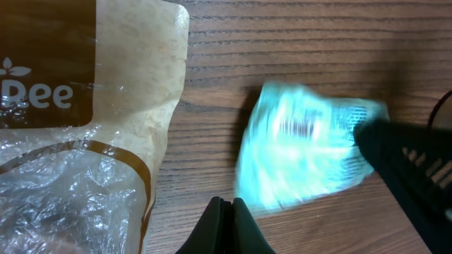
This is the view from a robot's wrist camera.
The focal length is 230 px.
| the bag at column 93, row 57 along-axis offset from the jaw tips | 3 cm |
| Image vertical correction to aim the gripper at the bag at column 93, row 57 | up |
| the bag at column 93, row 57 offset from gripper (L/R) | left 6 cm |
